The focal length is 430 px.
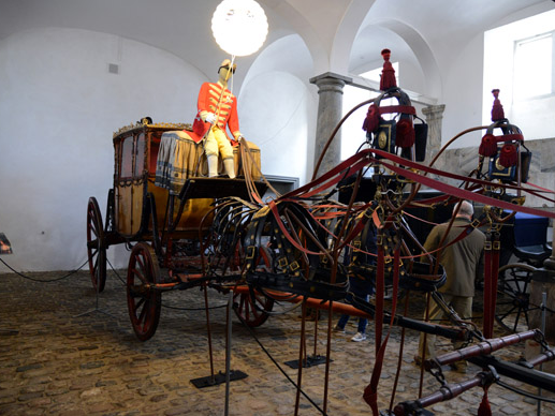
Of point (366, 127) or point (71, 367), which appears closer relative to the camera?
point (366, 127)

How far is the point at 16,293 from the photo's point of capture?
23.4ft

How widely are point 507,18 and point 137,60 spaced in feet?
28.8

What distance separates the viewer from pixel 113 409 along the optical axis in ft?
10.6

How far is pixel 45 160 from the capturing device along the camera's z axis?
917cm

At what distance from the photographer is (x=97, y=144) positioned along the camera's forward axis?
9.70 m

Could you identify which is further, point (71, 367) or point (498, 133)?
point (498, 133)

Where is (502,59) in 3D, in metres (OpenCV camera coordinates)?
(5.57, -3.67, 10.58)

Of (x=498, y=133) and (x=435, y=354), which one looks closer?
(x=435, y=354)

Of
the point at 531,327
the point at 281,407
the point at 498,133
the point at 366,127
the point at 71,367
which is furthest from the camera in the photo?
the point at 498,133

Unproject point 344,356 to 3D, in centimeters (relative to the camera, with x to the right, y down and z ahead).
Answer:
(70, 156, 456)

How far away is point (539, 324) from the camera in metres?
4.84

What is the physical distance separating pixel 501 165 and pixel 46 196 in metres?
8.98

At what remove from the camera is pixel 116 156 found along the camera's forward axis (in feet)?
20.2

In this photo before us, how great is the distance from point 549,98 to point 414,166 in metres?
9.99

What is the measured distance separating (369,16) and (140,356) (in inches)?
314

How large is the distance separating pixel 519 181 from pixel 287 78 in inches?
471

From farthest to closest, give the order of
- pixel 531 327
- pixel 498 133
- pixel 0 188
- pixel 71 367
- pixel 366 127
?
pixel 498 133 > pixel 0 188 > pixel 531 327 > pixel 71 367 > pixel 366 127

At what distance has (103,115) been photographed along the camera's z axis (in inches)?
384

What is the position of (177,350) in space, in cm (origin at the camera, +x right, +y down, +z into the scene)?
(-104, 148, 458)

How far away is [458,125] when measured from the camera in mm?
11148

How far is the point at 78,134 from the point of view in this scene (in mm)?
9481

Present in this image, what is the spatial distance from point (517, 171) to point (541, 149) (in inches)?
294
